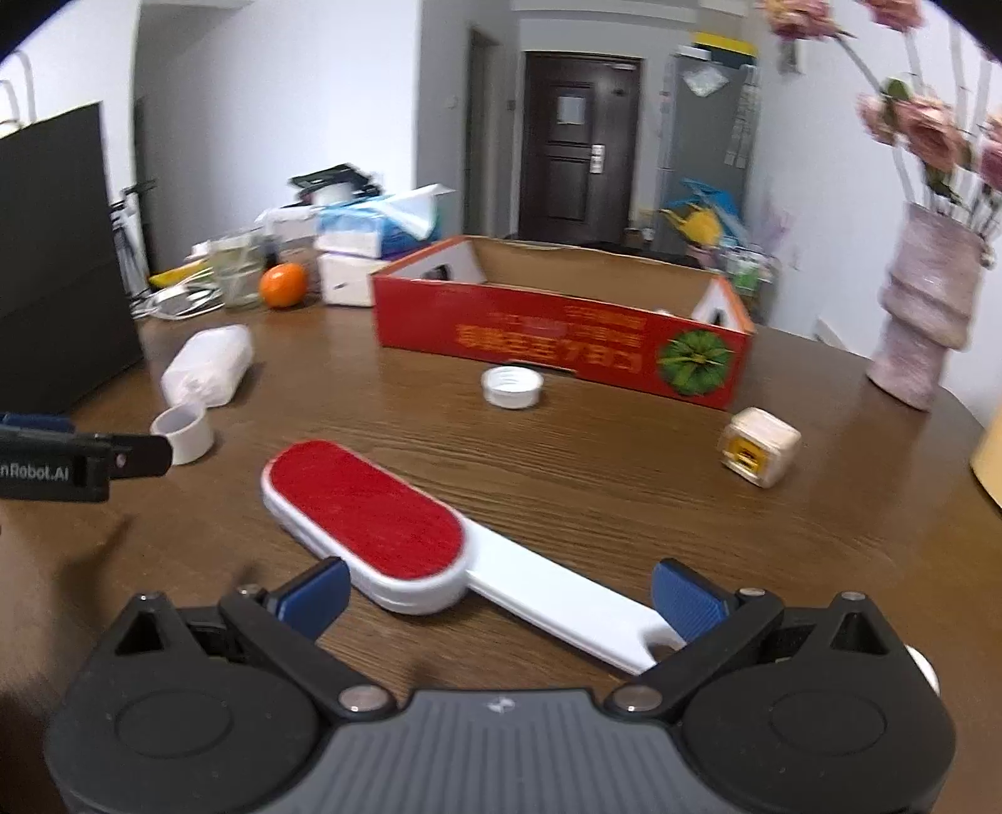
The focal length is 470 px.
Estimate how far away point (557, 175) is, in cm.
406.8
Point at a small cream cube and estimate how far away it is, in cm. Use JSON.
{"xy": [757, 445], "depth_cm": 26.9}
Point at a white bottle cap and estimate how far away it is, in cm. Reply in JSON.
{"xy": [512, 386], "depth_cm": 33.9}
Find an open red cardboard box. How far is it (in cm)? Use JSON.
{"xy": [563, 339], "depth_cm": 36.7}
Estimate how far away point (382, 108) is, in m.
2.164
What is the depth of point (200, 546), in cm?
21.7
